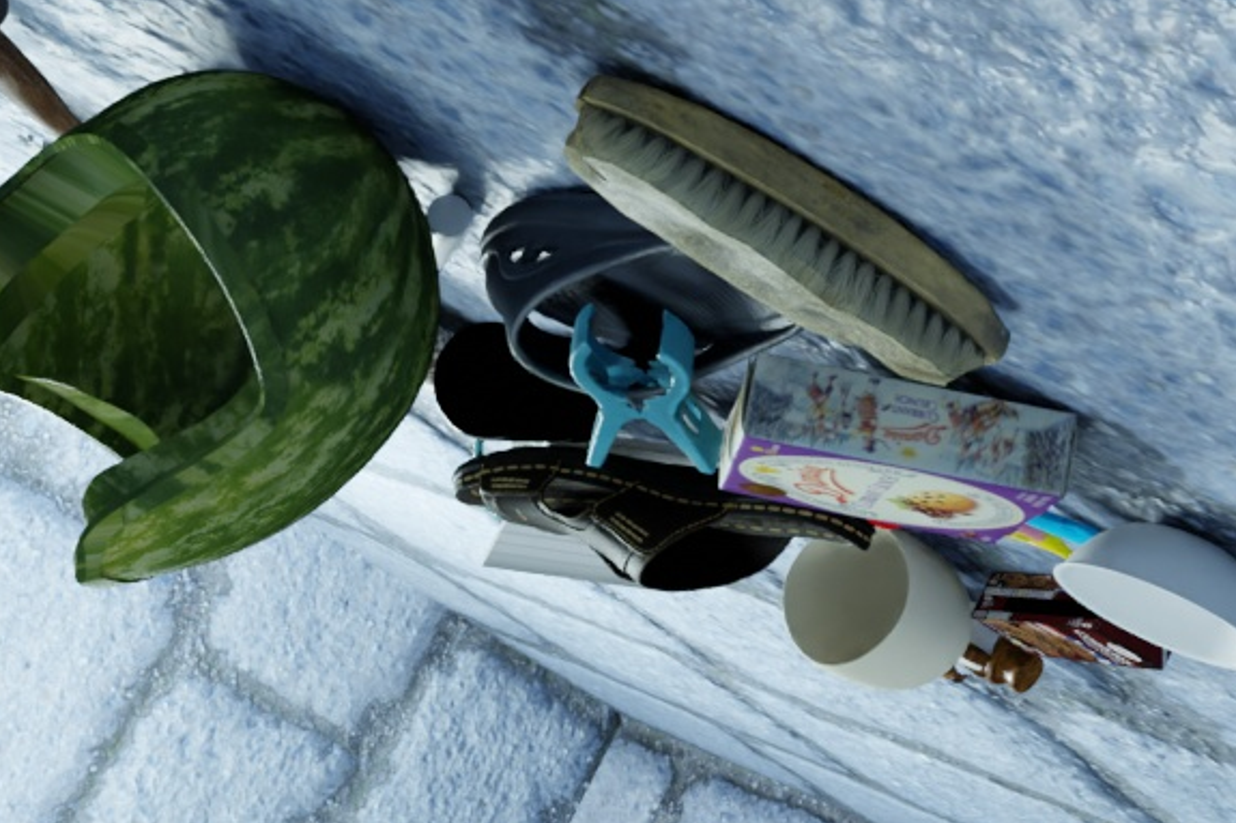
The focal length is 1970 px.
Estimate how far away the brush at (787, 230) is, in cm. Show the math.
Edges: (579, 92), (995, 362)
True size parallel to the image plane ≈ 19.3 cm
Size in the image = √((995 - 579)² + (362 - 92)²) = 496 px
Distance from the camera = focal length × true size / size in the image = 1970 × 19.3 / 496 = 76.7 cm
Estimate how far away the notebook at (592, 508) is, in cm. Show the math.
Edges: (455, 493), (727, 532)
True size parallel to the image plane ≈ 18.1 cm
Size in the image = √((727 - 455)² + (532 - 493)²) = 275 px
Distance from the camera = focal length × true size / size in the image = 1970 × 18.1 / 275 = 129.7 cm
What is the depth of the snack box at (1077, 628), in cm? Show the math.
Edges: (986, 580), (1162, 668)
True size parallel to the image plane ≈ 11.5 cm
Size in the image = √((1162 - 986)² + (668 - 580)²) = 197 px
Distance from the camera = focal length × true size / size in the image = 1970 × 11.5 / 197 = 115.0 cm
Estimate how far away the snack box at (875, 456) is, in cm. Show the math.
Edges: (731, 415), (1067, 485)
True size parallel to the image plane ≈ 16.1 cm
Size in the image = √((1067 - 731)² + (485 - 415)²) = 343 px
Distance from the camera = focal length × true size / size in the image = 1970 × 16.1 / 343 = 92.5 cm
